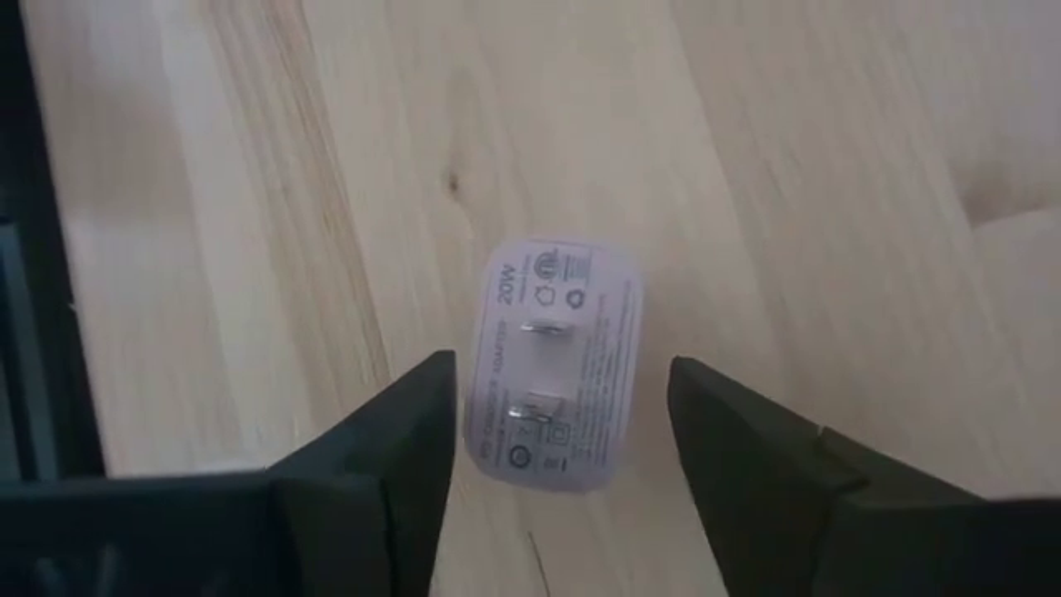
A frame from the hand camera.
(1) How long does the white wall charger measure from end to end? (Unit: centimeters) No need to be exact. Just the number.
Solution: 4
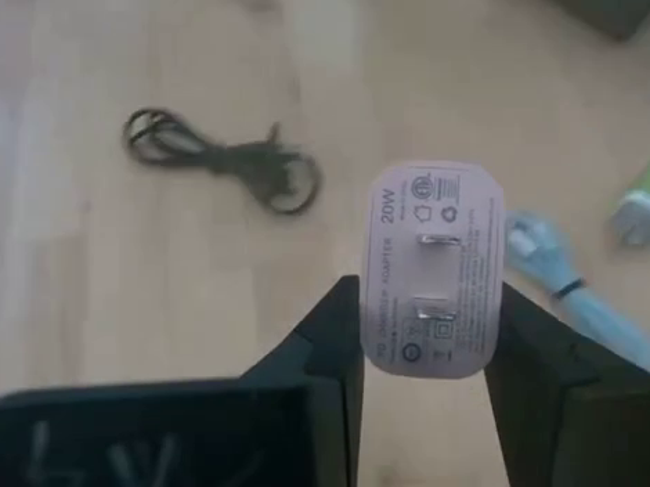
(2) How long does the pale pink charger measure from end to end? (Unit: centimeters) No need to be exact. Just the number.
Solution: 4
